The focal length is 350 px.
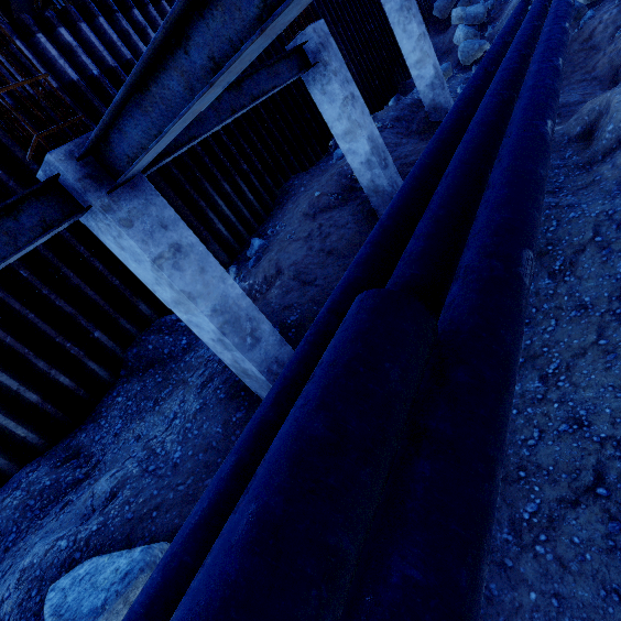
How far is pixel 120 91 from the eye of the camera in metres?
2.51

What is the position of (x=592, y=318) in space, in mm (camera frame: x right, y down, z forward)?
(3701, 107, 4475)

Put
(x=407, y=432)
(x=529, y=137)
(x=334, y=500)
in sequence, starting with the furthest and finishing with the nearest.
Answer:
1. (x=529, y=137)
2. (x=407, y=432)
3. (x=334, y=500)

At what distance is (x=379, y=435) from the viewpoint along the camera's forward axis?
75.1 inches

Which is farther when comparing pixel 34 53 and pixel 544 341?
pixel 34 53

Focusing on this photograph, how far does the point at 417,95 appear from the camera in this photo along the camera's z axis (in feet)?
42.1

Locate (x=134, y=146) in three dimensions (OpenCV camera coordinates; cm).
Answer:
(-151, -141, 309)

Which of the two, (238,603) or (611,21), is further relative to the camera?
(611,21)

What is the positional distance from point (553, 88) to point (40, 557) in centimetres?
1028

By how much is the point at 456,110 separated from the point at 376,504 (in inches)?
332

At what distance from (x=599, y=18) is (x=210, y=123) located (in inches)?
569

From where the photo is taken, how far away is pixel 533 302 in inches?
211

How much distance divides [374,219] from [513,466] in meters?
5.88

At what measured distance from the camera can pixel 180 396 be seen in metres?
6.21

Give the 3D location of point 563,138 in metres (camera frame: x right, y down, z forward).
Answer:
(5.97, -4.07, 8.04)

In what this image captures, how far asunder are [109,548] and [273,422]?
3108 millimetres

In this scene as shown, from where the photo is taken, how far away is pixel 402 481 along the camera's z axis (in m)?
2.08

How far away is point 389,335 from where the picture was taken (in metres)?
2.23

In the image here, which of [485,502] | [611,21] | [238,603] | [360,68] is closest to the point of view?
[238,603]

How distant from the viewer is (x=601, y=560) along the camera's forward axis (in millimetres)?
2653

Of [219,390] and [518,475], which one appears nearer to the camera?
[518,475]

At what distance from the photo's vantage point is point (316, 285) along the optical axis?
23.4 ft

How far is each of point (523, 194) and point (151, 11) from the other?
33.2 ft
